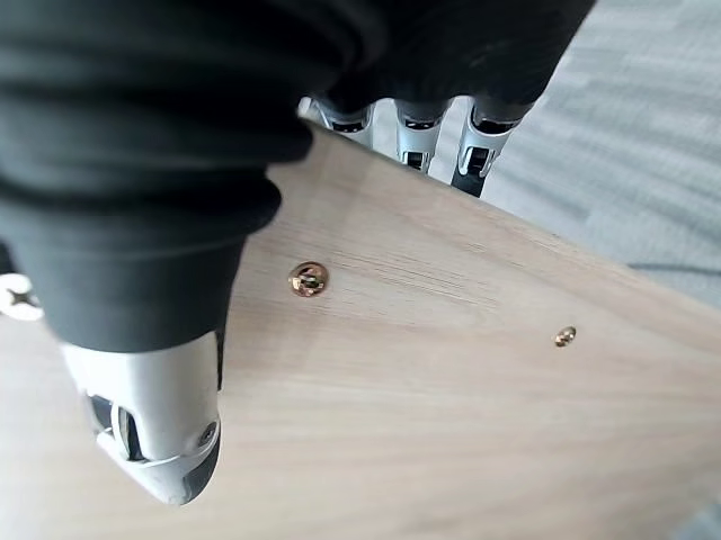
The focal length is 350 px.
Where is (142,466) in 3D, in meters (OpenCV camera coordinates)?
(-0.042, 0.038, 0.076)

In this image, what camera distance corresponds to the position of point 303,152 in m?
0.068

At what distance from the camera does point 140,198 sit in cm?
5.2

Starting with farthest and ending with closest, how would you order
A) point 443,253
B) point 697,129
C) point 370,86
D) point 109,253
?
point 697,129
point 443,253
point 370,86
point 109,253

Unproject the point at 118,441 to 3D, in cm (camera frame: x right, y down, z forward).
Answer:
(-4.4, 3.1, 7.2)

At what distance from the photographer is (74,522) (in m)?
0.134

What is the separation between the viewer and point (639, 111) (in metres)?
0.744

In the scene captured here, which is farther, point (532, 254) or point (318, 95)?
point (532, 254)

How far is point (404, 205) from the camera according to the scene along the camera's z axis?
100 millimetres

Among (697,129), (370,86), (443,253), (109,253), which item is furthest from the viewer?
(697,129)

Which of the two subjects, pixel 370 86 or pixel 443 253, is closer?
pixel 370 86

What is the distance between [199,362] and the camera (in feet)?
0.229

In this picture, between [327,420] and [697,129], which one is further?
[697,129]

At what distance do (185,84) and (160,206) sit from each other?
0.017m

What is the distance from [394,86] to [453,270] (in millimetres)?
63

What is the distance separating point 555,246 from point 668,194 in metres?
0.776

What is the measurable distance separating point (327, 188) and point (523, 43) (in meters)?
0.049

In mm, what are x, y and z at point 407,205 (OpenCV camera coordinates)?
(18, -23, 100)

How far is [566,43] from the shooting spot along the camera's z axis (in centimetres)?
8.5

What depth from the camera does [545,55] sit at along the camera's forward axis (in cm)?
7.3

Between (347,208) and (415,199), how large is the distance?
20 mm

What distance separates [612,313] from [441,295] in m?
0.093

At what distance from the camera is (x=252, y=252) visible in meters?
0.099
